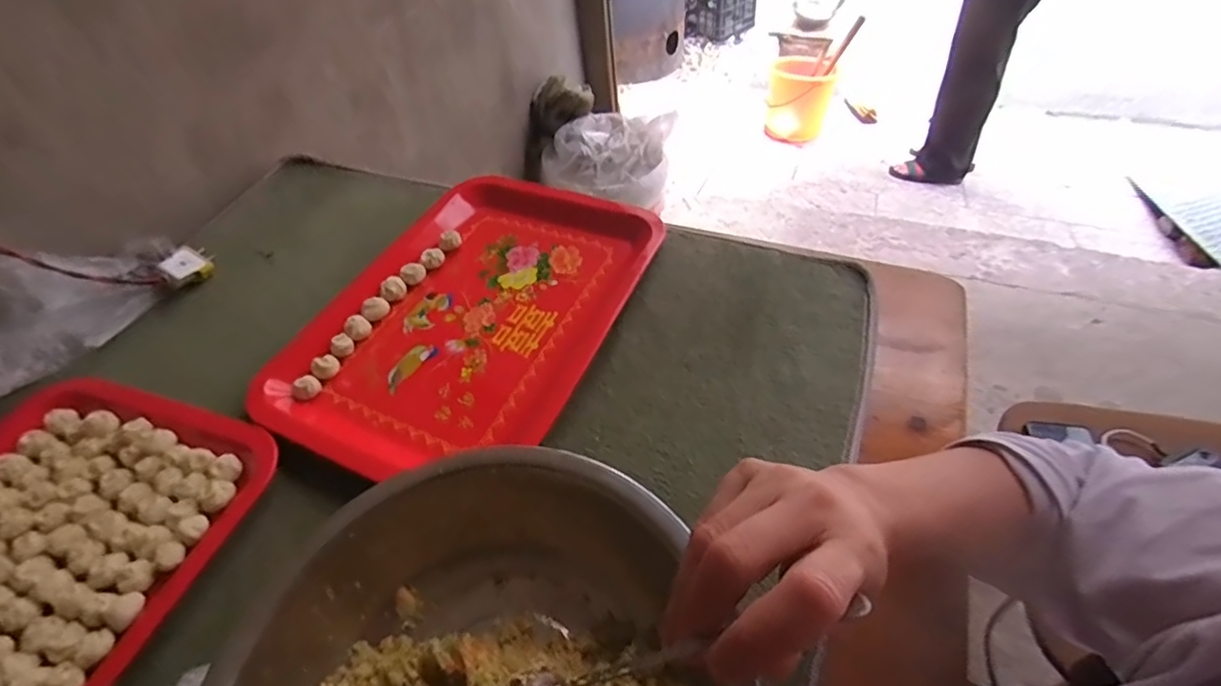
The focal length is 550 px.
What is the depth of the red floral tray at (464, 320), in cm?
54.9
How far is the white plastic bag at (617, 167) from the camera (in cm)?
130.2
